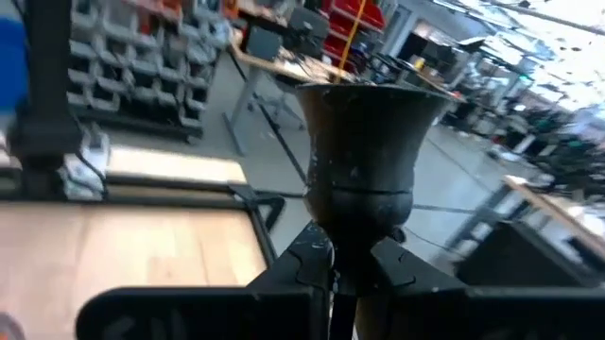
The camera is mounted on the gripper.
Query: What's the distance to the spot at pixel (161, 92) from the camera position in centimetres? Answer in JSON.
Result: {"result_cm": 200}
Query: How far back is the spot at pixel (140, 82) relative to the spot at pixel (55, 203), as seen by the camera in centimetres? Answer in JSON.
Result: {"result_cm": 143}
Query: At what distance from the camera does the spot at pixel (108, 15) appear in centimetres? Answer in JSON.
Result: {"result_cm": 168}
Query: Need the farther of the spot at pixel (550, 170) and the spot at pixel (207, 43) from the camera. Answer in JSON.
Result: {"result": "spot at pixel (550, 170)"}
